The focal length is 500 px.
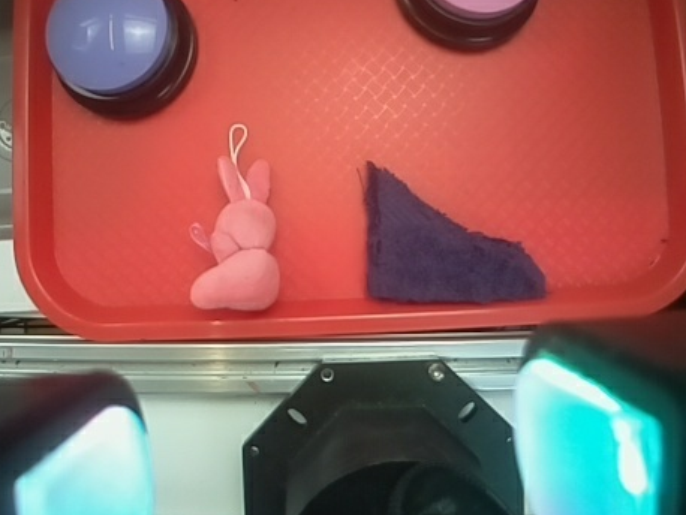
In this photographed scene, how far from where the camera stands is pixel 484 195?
11.61 inches

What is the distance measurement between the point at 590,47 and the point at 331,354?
0.25 meters

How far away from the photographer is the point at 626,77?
29.8 cm

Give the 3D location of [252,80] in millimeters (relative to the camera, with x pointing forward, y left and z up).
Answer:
(287, 54, 106)

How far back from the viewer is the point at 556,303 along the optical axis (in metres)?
0.29

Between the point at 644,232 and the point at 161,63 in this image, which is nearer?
the point at 161,63

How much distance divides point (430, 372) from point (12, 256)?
0.26 m

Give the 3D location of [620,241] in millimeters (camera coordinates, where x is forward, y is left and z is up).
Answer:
(299, -170, 9)

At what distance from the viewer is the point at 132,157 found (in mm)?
285

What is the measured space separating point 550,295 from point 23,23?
0.35m

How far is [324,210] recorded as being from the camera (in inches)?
11.46

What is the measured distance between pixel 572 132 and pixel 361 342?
0.18m

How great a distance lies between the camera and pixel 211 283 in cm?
24.8

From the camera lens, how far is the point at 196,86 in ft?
0.94

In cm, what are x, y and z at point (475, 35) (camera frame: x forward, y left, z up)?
(27.7, -7.7, 12.9)

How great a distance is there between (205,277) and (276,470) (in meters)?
0.11

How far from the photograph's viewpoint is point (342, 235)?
292 mm

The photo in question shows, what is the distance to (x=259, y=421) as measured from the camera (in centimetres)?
29.1

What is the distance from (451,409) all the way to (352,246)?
0.11 metres
